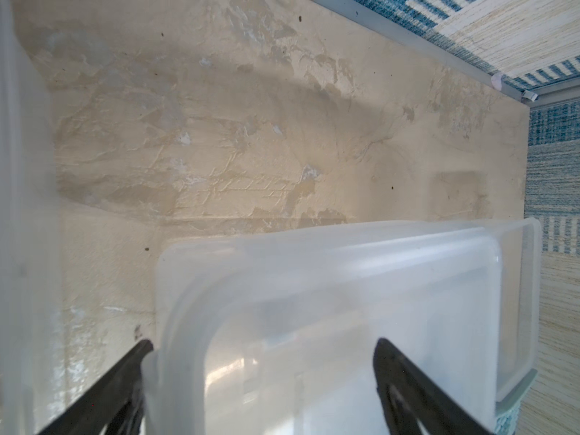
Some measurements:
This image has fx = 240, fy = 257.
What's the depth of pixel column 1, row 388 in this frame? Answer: Around 0.113 metres.
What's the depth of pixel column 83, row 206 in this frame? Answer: Around 0.131 metres.
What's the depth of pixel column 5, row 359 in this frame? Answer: Around 0.112 metres.
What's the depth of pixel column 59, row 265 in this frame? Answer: Around 0.125 metres.
